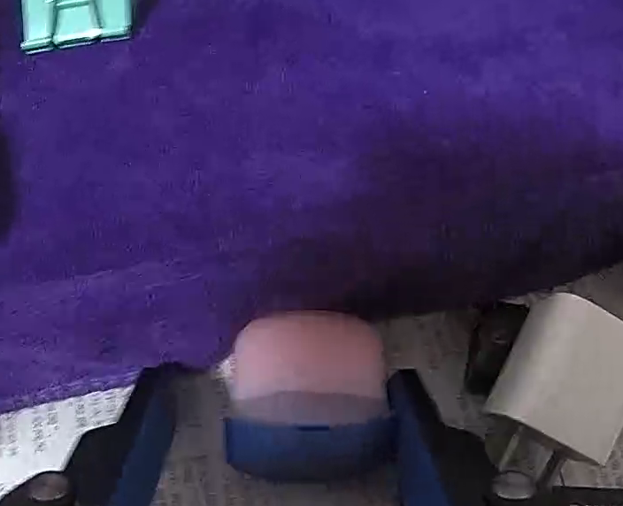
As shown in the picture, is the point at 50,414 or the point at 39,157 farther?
the point at 39,157

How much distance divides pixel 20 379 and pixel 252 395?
0.052 m

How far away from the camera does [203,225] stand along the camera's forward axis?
0.143 metres

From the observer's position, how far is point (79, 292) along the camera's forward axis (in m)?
0.097

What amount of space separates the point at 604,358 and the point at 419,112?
98 mm

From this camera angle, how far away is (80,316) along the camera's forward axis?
9.7 centimetres

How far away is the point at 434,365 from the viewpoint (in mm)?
132

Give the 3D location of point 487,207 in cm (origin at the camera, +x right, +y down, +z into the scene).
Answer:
(3.7, -1.0, 11.1)

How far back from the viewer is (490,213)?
11.0 centimetres

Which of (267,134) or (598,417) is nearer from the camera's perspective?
(598,417)

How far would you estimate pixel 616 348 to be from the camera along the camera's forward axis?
97 millimetres

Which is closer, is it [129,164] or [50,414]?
[50,414]

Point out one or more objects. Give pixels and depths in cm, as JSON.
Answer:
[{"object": "green binder clip", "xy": [77, 6], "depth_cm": 17.0}, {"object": "pink-and-blue case", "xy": [307, 397], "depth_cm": 10.4}, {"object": "purple towel", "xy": [332, 126], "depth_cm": 16.1}]

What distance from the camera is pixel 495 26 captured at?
19.2 cm

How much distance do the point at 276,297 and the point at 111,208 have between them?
6.6 centimetres

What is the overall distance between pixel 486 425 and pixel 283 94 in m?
0.114

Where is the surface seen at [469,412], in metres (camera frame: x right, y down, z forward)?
(0.039, 0.039, 0.126)

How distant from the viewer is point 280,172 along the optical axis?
152 millimetres
